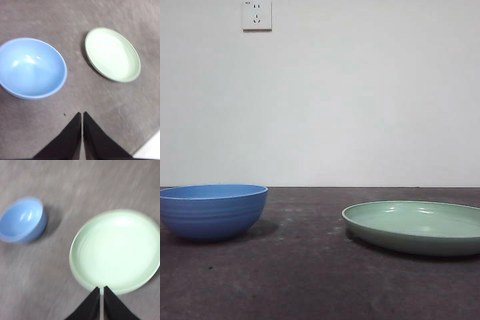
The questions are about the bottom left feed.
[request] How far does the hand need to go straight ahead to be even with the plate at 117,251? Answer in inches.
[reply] about 9.9 in
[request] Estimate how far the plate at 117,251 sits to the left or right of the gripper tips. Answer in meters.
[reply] right by 0.036 m
